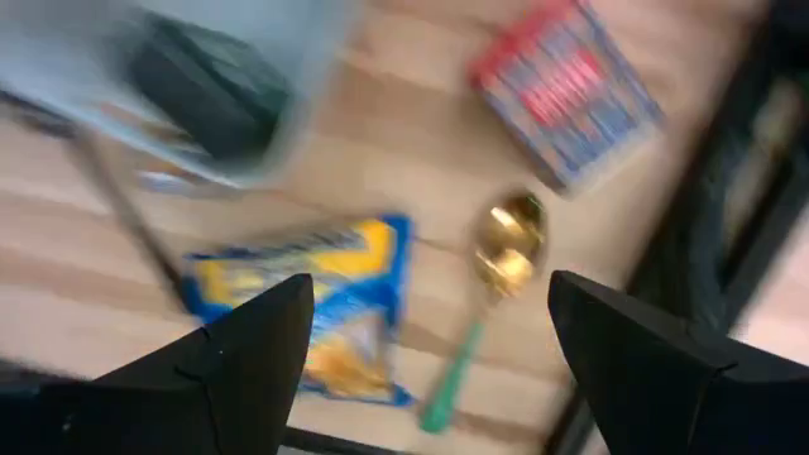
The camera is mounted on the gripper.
Q1. how far is the gold spoon off the gripper centerline, left or right in cm?
A1. right by 5.9

Q2. The packet at [352, 254] right of the gripper?
A2. no

Q3. Suppose you drive the end effector forward by 30 cm. Would you still come up short of the packet at [352, 254]?
A3. no

Q4. Would the gold spoon remain out ahead of the end effector after it moves 30 cm forward?
A4. no

